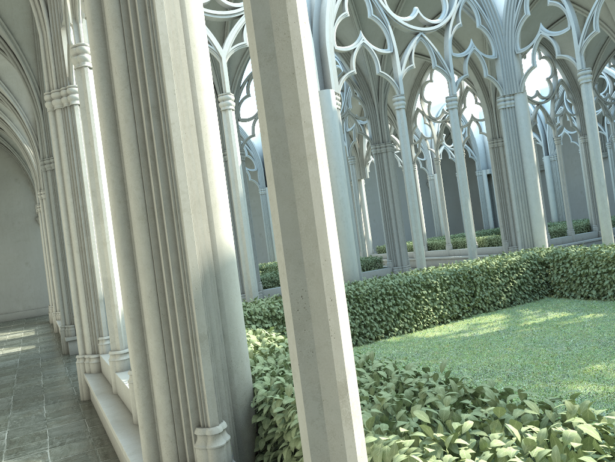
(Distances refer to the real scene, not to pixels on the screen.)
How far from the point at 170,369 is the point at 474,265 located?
285 inches

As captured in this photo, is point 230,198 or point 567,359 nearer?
point 567,359

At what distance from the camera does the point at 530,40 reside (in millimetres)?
16879

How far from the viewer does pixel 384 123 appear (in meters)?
15.0

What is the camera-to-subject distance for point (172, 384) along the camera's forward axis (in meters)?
2.86

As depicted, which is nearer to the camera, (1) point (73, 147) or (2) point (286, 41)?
(2) point (286, 41)

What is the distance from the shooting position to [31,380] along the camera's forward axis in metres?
8.74

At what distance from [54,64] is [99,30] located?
15.5ft

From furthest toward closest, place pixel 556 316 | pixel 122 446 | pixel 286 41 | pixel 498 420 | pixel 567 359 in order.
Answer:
pixel 556 316 > pixel 567 359 > pixel 122 446 > pixel 498 420 > pixel 286 41

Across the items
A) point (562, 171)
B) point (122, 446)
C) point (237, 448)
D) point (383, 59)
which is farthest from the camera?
point (562, 171)

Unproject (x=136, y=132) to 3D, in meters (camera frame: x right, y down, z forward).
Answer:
(-0.92, -0.53, 2.88)

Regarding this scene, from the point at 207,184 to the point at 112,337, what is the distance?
327cm

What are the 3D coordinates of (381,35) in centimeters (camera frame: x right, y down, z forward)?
(199, -525, 1431)

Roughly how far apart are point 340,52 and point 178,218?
23.6 ft

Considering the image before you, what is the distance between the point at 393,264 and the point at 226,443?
492 inches

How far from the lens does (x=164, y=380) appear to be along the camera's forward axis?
9.37 feet

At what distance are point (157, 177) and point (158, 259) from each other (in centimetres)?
44

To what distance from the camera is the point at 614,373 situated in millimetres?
4980

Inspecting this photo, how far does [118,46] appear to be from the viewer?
2.88 metres

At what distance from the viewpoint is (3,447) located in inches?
215

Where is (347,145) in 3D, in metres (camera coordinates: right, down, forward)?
(1.25, -2.67, 16.62)

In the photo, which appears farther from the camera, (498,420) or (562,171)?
(562,171)

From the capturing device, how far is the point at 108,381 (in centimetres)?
623
